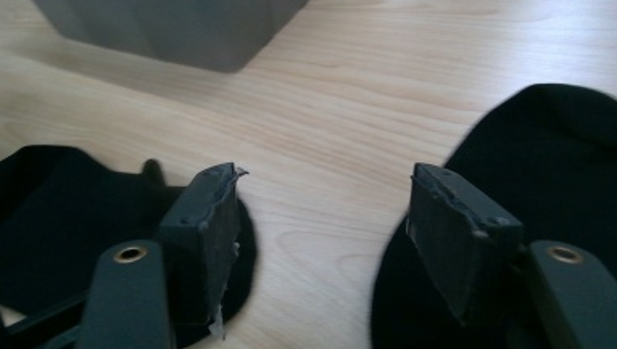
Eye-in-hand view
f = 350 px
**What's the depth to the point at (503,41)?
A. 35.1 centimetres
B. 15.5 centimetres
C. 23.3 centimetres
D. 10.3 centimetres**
C

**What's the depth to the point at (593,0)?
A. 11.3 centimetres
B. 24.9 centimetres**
B

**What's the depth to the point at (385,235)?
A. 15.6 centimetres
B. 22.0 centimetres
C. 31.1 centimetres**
A

